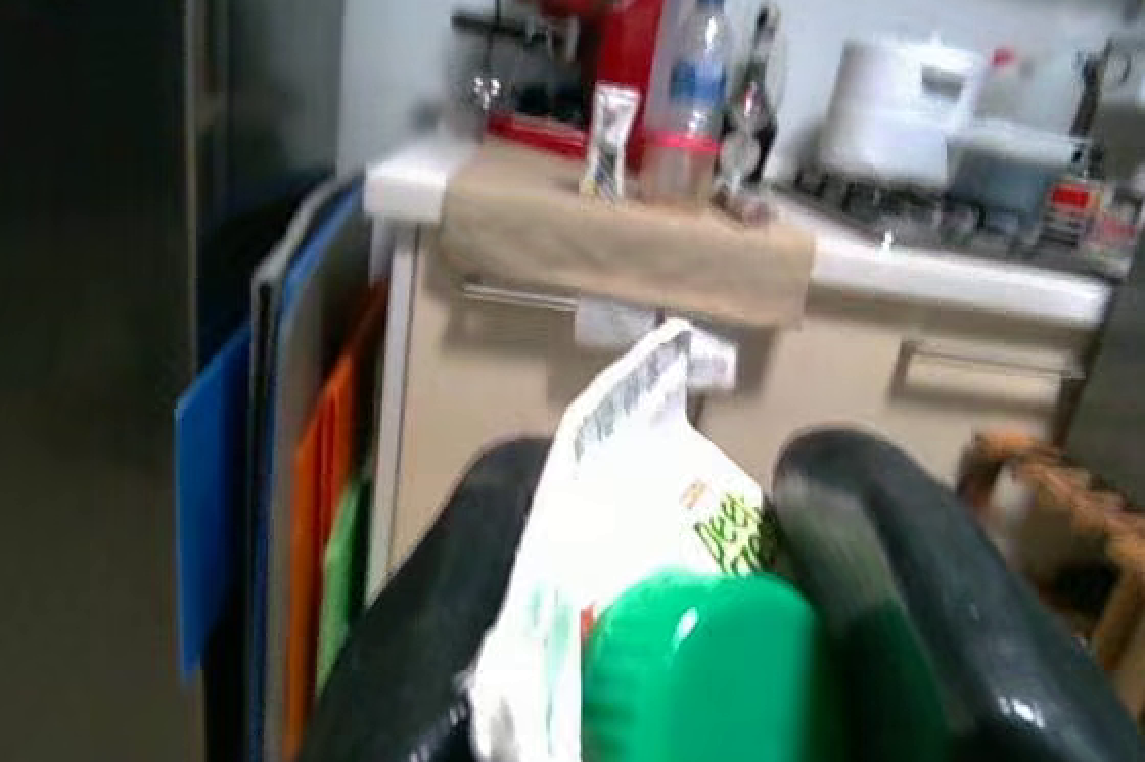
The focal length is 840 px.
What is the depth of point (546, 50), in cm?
105.4
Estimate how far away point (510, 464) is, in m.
0.08
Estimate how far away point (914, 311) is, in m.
0.83
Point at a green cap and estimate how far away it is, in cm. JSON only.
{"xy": [710, 691], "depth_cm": 6.9}
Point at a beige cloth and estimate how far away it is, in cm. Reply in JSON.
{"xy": [516, 217], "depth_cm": 72.4}
